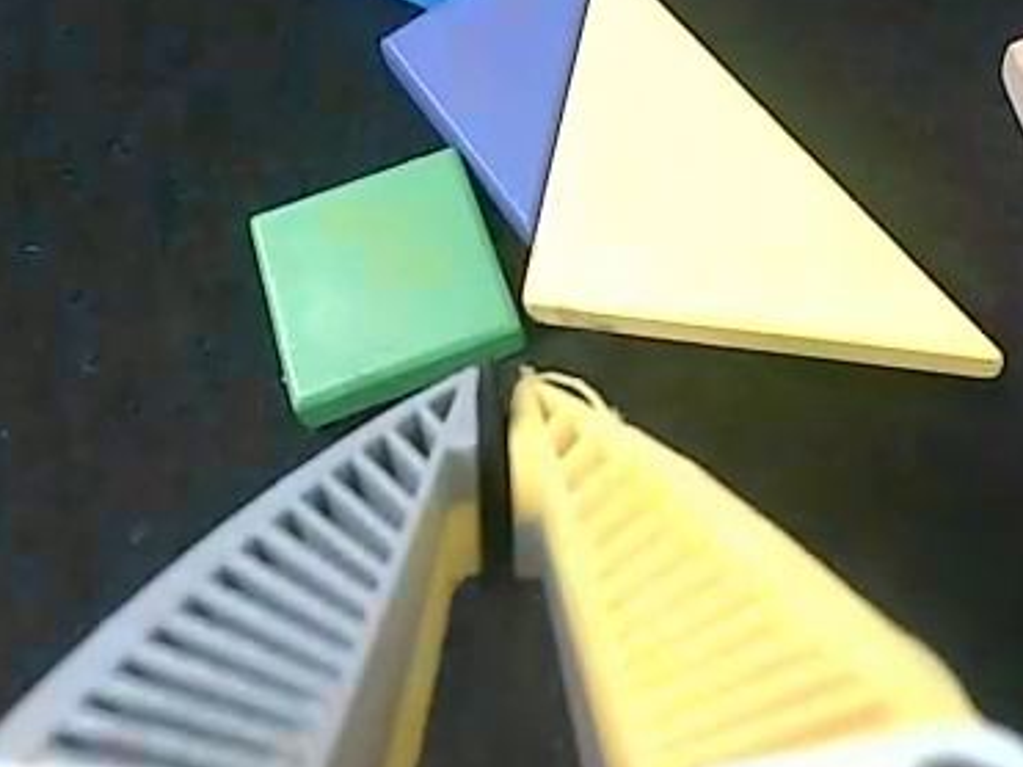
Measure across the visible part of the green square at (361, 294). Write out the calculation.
Real span: about 3.4 cm
Opposite edges: (273, 327), (494, 247)
Apparent span = sqrt((494 - 273)^2 + (327 - 247)^2) = 235 px
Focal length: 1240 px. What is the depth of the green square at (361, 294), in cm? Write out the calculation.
Depth = focal length * real span / apparent span = 1240 * 3.4 / 235 = 17.9 cm
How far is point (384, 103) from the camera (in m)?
0.208
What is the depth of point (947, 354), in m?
0.166
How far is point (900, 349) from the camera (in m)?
0.167
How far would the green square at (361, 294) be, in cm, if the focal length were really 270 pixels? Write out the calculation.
Depth = focal length * real span / apparent span = 270 * 3.4 / 235 = 3.9 cm
